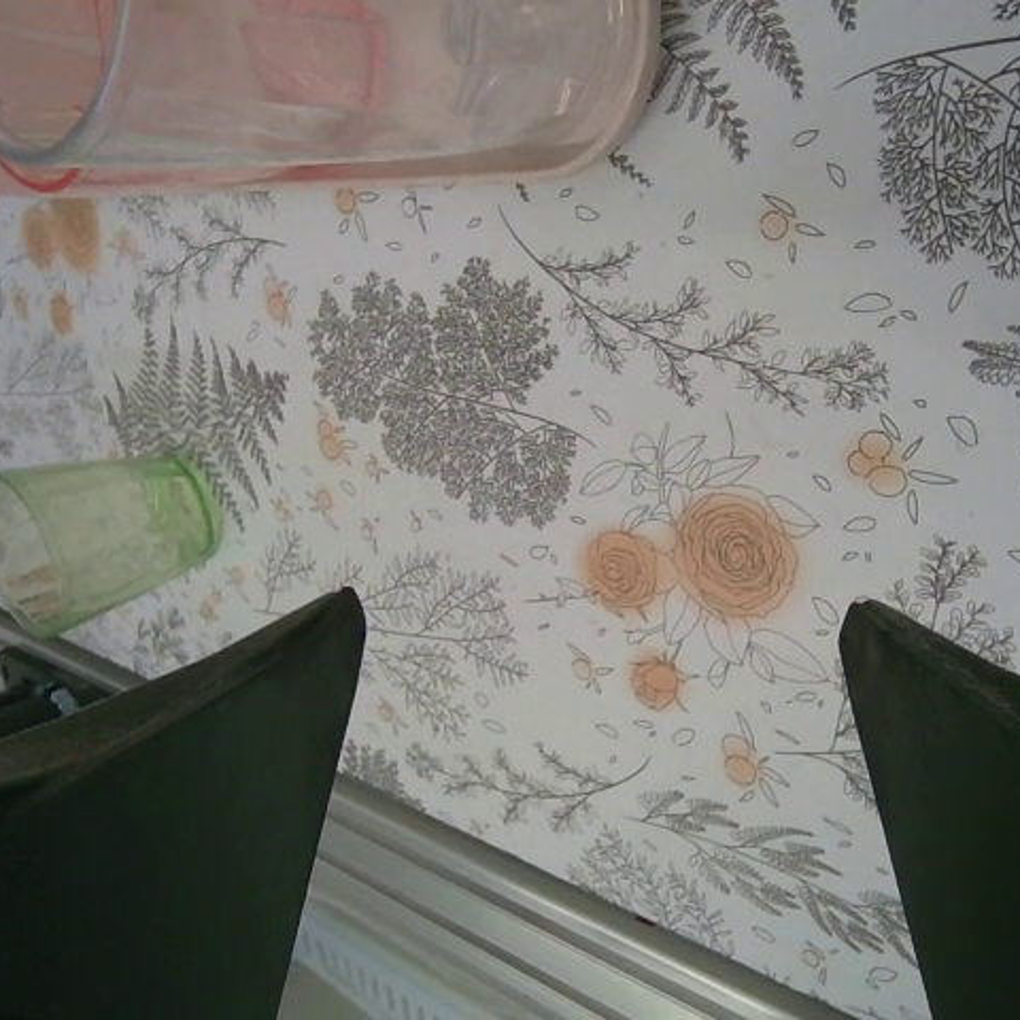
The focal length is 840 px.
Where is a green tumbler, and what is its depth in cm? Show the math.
Position in the image: (79, 540)
Opposite edges: (91, 462), (109, 608)
Size in pixels = sqrt((109 - 91)^2 + (608 - 462)^2) = 147 px
Physical size ≈ 6.4 cm
Distance from the camera = focal length * physical size / size in pixels = 840 * 6.4 / 147 = 36.6 cm
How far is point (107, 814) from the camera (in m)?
0.075
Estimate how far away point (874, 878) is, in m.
0.249
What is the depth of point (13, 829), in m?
0.063
